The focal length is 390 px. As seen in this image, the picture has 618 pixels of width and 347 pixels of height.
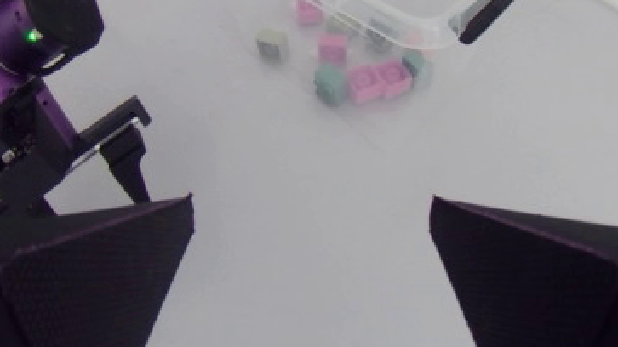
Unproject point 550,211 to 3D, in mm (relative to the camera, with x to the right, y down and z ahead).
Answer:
(233, 46, 325)

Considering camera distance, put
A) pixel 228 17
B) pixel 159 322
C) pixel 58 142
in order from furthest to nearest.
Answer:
pixel 228 17 → pixel 159 322 → pixel 58 142

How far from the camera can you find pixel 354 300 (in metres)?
0.304

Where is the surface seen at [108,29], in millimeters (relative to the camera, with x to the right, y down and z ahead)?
(-307, -206, 500)

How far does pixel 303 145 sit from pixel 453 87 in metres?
0.182

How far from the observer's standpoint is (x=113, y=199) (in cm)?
35.9

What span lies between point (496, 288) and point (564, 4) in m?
0.629

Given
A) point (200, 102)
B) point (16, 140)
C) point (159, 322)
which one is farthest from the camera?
point (200, 102)

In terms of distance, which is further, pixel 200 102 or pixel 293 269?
pixel 200 102

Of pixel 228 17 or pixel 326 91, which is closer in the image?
pixel 326 91

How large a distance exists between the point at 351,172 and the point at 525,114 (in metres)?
0.211

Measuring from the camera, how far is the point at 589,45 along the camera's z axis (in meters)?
0.436

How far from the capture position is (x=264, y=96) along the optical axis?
1.362ft

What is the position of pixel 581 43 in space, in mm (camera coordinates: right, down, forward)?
(397, -172, 437)

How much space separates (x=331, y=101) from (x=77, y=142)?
0.822ft

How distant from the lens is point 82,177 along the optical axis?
1.222ft

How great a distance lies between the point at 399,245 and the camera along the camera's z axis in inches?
12.78

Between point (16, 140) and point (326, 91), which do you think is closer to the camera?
point (16, 140)

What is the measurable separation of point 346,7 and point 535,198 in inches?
10.26

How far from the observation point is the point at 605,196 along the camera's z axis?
12.73 inches

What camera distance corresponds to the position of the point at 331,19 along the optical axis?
0.875 ft

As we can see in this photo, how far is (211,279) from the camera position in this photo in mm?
318

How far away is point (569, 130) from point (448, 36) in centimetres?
26.6
